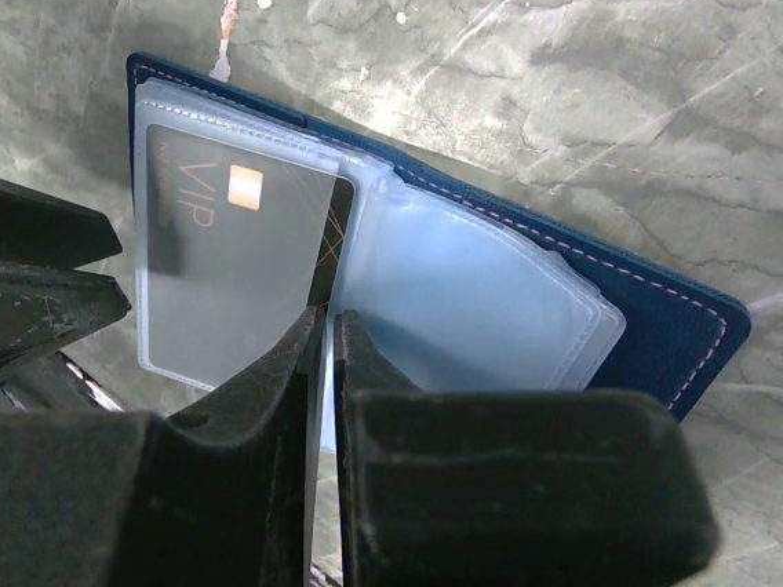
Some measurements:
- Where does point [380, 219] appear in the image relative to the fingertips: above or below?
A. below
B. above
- B
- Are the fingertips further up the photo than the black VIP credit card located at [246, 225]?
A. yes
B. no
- B
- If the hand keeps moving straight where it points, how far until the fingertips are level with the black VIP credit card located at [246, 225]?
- 0.012 metres
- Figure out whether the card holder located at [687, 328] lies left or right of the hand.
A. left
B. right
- B
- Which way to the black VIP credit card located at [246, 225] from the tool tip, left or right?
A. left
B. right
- A
